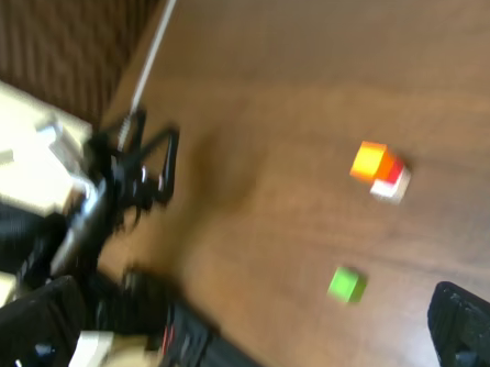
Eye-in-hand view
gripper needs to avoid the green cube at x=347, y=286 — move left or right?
left
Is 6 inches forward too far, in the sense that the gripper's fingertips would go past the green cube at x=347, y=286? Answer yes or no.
no
